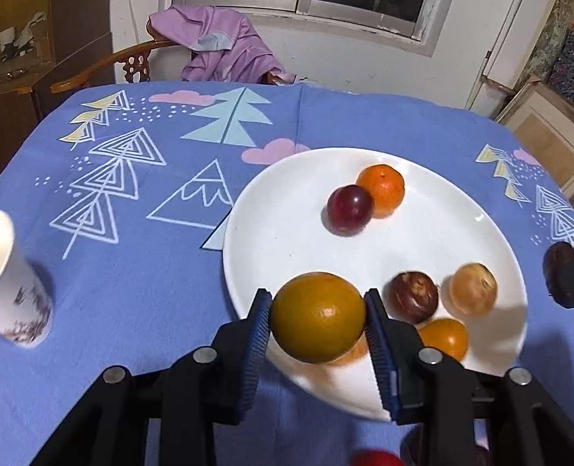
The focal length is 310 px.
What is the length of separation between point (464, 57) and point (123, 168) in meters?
1.453

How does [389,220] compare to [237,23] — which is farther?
[237,23]

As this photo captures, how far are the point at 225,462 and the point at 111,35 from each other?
1432 mm

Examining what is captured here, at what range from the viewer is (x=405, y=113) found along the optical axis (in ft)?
1.474

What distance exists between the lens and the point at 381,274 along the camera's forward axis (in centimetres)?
24.4

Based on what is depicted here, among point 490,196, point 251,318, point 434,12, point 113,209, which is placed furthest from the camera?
point 434,12

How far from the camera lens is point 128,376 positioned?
7.1 centimetres

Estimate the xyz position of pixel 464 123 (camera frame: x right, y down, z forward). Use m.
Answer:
(0.323, -0.201, 0.470)

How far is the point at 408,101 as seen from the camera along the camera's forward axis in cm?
48.6

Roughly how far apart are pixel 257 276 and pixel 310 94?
0.329 metres

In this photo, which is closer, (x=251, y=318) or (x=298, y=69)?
(x=251, y=318)

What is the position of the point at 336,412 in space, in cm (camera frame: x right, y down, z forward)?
(3.0, 11.7, 17.3)

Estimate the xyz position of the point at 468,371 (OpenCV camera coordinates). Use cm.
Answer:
(4.8, 3.9, 6.7)

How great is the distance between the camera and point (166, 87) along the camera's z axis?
41.1 centimetres

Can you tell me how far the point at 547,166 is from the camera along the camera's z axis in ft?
2.988

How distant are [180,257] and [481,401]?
22.3cm

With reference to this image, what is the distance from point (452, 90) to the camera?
1.206 metres

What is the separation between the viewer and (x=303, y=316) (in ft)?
0.342

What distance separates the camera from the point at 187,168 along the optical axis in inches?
11.92

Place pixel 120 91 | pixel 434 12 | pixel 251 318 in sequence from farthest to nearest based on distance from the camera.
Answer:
pixel 434 12, pixel 120 91, pixel 251 318

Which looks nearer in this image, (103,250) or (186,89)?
(103,250)

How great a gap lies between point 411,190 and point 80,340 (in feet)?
1.093

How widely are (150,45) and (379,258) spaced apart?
0.978m
